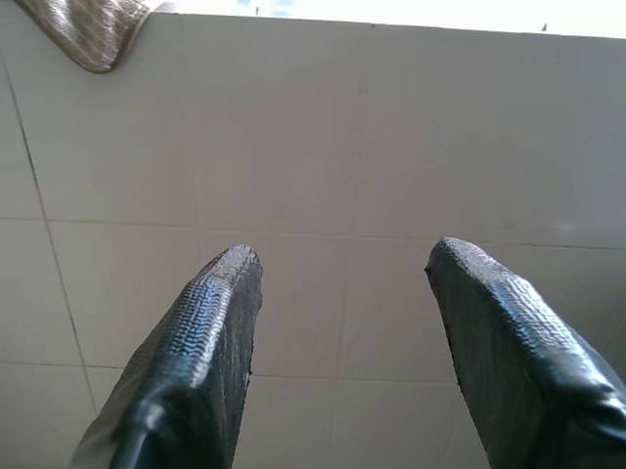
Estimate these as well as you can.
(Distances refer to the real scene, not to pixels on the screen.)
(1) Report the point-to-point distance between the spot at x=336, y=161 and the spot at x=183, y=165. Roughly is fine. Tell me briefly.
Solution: Around 17 centimetres.
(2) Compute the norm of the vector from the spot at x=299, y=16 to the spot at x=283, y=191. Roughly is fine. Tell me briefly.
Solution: About 18 centimetres, straight-line.
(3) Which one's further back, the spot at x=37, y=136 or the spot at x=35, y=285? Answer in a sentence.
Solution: My answer is the spot at x=35, y=285.
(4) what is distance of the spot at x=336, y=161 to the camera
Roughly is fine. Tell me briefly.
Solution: Approximately 43 centimetres.
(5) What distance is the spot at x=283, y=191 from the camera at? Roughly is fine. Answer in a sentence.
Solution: It's about 44 centimetres away.
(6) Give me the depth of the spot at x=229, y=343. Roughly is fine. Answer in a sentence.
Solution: It's 7 centimetres away.
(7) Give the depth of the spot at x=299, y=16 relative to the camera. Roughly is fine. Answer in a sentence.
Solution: That's 38 centimetres.
